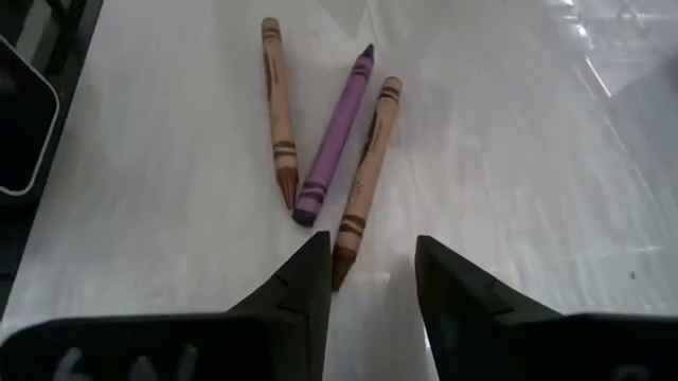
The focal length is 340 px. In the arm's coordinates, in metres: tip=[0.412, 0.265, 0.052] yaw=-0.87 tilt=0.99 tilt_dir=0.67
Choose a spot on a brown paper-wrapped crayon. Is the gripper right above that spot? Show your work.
Brown paper-wrapped crayon: pixel (356, 212)
Where the gripper would land: (373, 260)
Error right in the image ≈ -0.005 m
Error up in the image ≈ 0.014 m
Image right, in the arm's axes = (cos(yaw), sin(yaw)) = (cos(-0.87), sin(-0.87)) = (0.645, -0.764)
Image up, in the arm's axes = (-sin(yaw), cos(yaw)) = (0.764, 0.645)
Move = error right × image right + error up × image up = -0.005 × (0.645, -0.764) + 0.014 × (0.764, 0.645) = (0.007, 0.013) m
New position = tip + move = (0.412, 0.265) + (0.007, 0.013) = (0.419, 0.278) m
Distance to move = √(0.007² + 0.013²) = 0.015 m
Lined up (within 0.02 m)? 0.015 < 0.02, so yes
